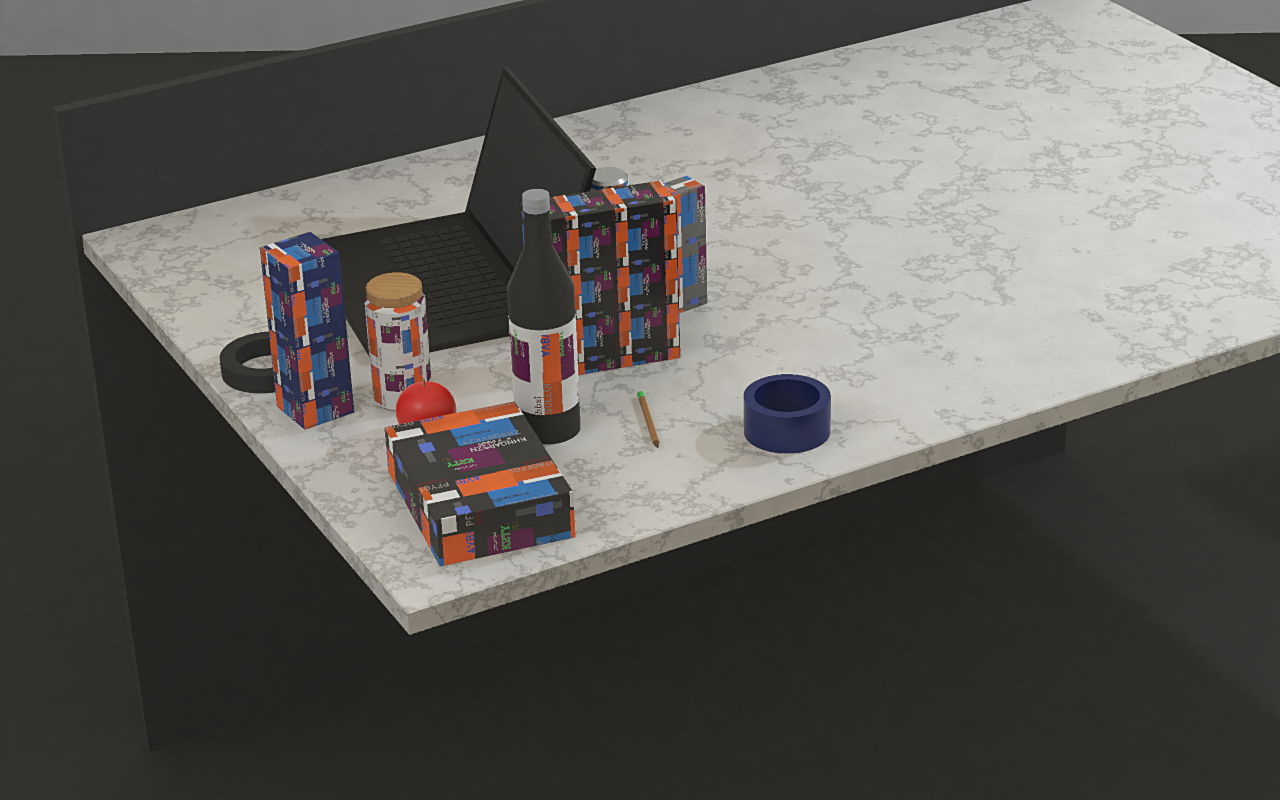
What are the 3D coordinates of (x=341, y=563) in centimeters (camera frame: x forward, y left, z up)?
(416.5, 44.7, -24.5)

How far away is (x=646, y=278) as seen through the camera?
330.9cm

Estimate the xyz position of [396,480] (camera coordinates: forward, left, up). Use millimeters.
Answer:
(3126, 274, -91)

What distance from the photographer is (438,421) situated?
3.141m

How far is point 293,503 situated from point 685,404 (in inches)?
38.85

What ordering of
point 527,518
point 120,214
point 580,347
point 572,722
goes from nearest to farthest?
point 527,518 → point 580,347 → point 120,214 → point 572,722

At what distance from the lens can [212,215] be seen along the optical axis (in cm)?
376.2

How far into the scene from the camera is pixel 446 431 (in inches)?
122.87

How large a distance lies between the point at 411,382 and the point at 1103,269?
91.8 cm

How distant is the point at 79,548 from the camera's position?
4.639 m

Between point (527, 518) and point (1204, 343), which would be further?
point (1204, 343)

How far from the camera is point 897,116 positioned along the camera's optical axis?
3.979m

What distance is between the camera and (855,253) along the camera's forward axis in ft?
11.832

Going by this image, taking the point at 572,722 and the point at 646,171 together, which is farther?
the point at 572,722

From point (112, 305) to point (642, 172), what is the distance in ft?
2.454

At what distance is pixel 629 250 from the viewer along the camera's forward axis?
10.776 feet

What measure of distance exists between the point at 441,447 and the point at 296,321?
0.242 metres

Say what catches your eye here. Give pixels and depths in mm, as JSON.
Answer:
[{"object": "pencil", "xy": [648, 418], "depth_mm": 3236}]
